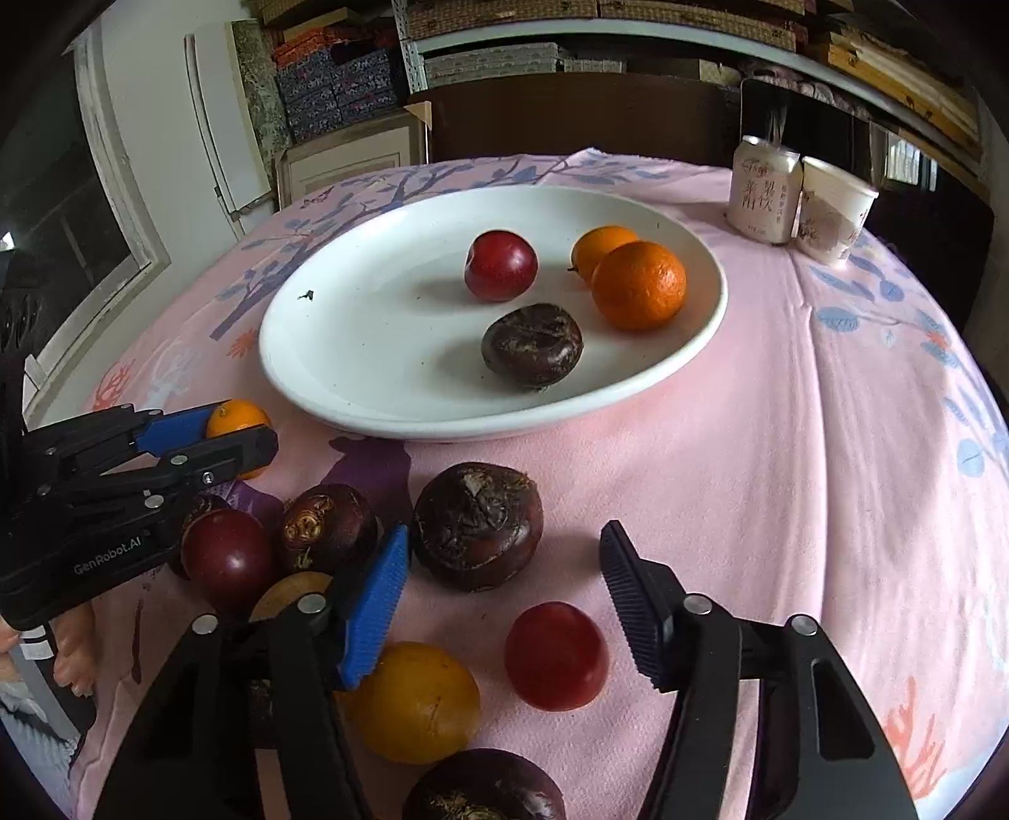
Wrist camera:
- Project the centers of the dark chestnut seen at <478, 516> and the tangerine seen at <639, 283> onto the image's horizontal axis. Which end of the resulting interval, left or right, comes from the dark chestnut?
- Left
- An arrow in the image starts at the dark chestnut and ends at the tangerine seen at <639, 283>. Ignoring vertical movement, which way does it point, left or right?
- Right
